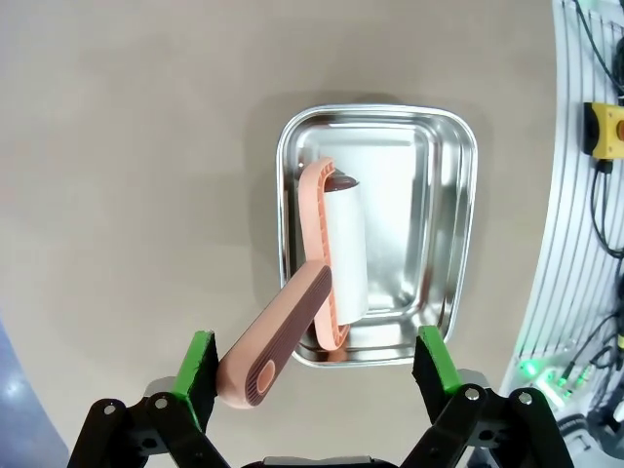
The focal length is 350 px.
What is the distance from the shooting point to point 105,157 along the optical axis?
0.819 feet

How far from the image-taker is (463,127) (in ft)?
0.65

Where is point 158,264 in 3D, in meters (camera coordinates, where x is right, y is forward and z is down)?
(-0.130, 0.282, 0.022)

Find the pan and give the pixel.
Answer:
[467, 196]

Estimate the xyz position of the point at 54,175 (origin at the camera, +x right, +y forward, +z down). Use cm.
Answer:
(-22.6, 25.1, -5.6)

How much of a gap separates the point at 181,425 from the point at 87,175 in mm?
251

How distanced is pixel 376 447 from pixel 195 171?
1.198 ft

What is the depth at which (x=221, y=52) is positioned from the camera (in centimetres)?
22.9

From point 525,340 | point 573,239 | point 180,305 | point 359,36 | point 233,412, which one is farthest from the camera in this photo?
point 525,340

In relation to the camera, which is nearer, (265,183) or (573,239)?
(265,183)

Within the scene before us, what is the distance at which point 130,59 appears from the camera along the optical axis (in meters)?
0.23

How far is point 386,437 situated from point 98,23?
0.51m

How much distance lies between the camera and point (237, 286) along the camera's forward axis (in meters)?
0.29

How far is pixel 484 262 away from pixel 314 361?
0.572 feet

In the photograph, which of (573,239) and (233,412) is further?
(573,239)

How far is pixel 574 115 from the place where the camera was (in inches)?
15.38

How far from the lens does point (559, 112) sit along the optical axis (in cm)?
39.1

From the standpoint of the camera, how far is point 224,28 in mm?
223
